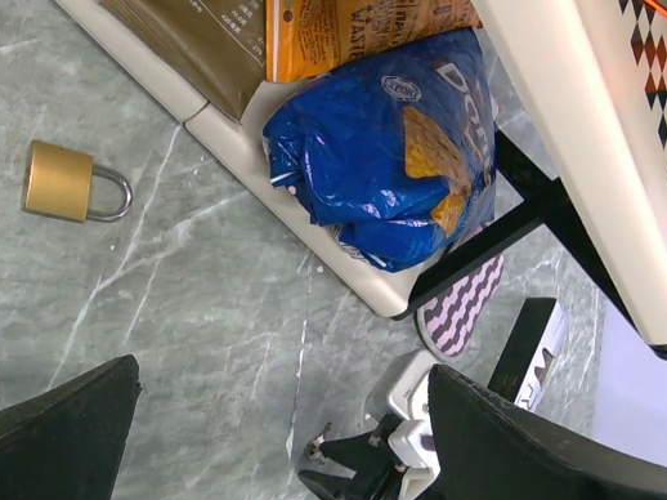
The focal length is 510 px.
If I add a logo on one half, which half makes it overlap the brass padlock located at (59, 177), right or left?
left

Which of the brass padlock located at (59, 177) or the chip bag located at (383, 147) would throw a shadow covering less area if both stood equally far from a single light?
the brass padlock

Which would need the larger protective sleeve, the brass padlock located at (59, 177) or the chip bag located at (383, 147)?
the chip bag

